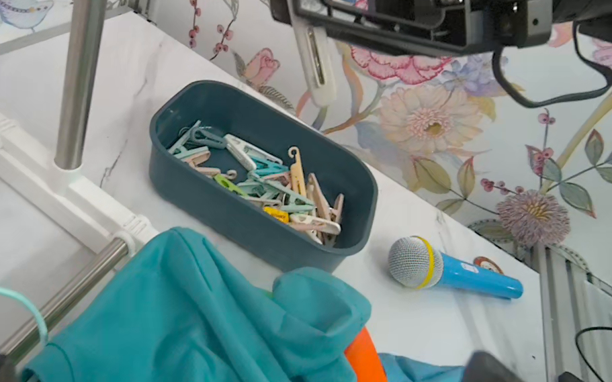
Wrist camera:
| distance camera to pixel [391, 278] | 53.5 cm |
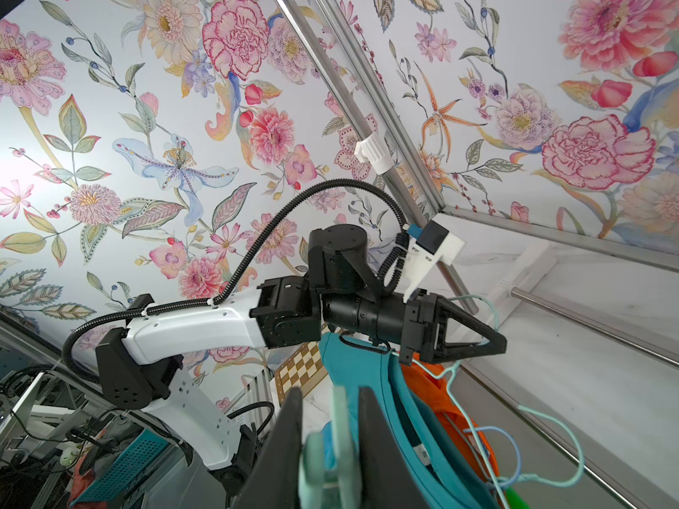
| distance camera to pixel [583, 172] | 50.0 cm |
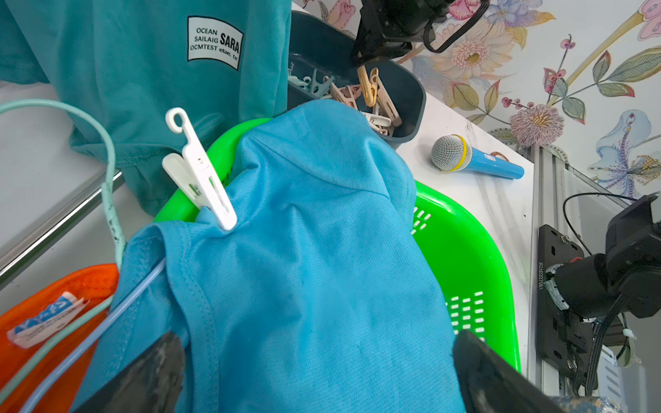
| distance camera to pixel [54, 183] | 24.4 cm |
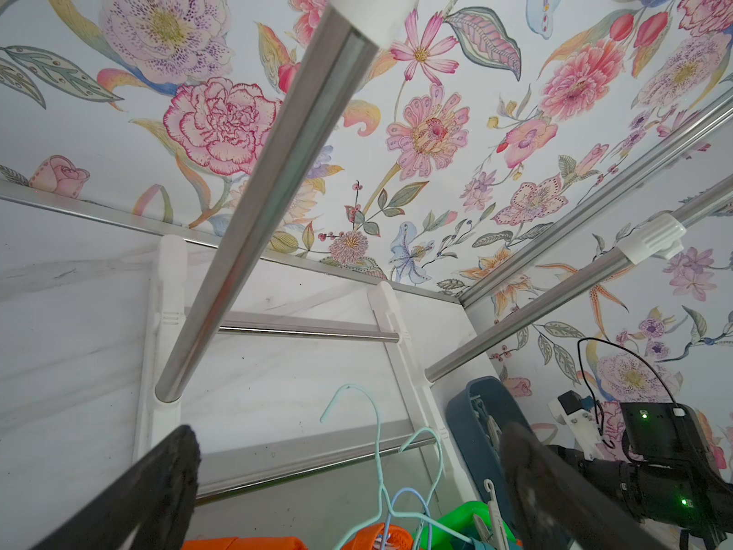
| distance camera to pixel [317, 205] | 53.6 cm |
